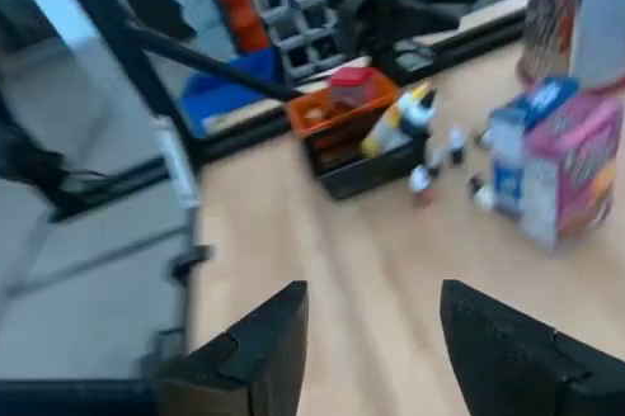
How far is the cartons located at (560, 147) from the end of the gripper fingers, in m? 0.272
